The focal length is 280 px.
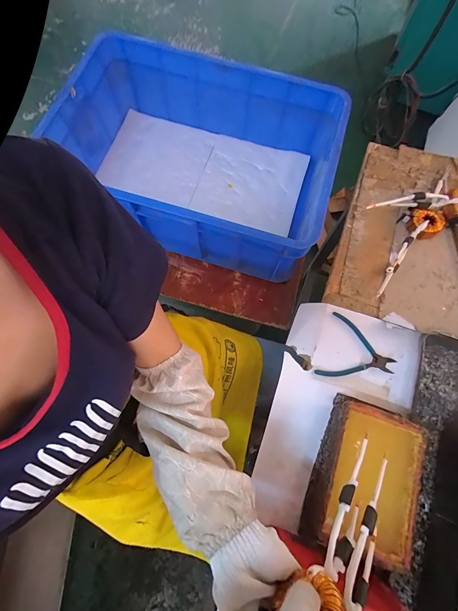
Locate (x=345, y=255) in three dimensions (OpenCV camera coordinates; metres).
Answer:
(0.263, -0.113, 0.641)

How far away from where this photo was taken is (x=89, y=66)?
2.200ft

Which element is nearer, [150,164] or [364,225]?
[364,225]

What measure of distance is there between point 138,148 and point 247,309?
0.56m

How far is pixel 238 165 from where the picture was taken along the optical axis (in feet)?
2.63

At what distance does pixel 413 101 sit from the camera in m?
1.54

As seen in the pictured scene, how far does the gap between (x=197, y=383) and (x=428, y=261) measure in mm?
591

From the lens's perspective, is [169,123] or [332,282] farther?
[169,123]

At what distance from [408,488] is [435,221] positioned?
0.53 meters

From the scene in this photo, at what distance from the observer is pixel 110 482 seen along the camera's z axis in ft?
1.38

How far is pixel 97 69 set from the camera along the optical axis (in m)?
0.69

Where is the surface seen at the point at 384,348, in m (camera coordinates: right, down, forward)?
(0.294, 0.081, 0.538)

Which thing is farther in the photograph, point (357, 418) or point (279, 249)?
point (279, 249)

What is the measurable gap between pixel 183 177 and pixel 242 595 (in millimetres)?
827

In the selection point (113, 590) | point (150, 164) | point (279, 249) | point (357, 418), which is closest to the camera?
point (357, 418)

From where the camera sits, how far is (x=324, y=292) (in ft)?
2.06

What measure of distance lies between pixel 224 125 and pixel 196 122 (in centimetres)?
8.4

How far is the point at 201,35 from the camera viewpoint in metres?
2.05

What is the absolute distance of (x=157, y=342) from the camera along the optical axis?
338 millimetres

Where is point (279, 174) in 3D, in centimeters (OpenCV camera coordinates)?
(14.2, -36.9, 79.7)

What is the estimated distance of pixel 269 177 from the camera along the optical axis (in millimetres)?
796

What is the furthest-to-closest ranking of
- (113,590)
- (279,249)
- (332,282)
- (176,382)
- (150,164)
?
1. (113,590)
2. (150,164)
3. (332,282)
4. (279,249)
5. (176,382)

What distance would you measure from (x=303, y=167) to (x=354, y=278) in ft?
1.22
